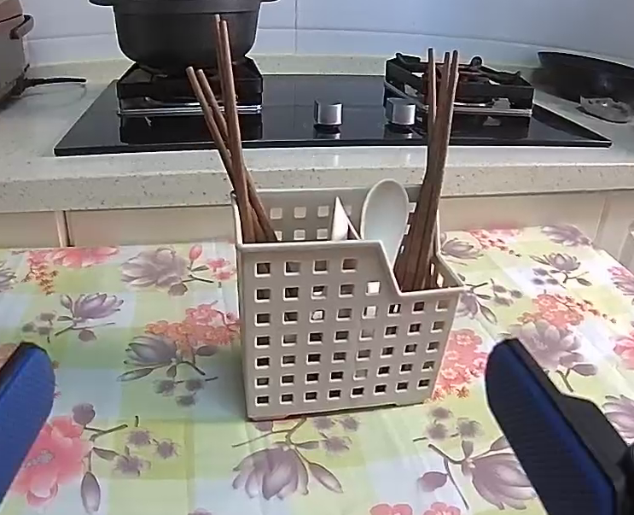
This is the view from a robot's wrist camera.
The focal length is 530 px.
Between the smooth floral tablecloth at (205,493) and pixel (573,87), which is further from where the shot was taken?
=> pixel (573,87)
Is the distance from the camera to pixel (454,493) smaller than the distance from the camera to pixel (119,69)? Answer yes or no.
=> yes
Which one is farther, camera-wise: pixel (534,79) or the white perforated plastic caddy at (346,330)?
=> pixel (534,79)
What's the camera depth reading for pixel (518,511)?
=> 303 millimetres
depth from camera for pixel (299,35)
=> 1054 millimetres
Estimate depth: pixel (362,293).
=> 325 millimetres
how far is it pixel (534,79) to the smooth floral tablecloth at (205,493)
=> 1212 millimetres
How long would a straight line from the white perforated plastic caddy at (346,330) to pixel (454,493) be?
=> 134 millimetres
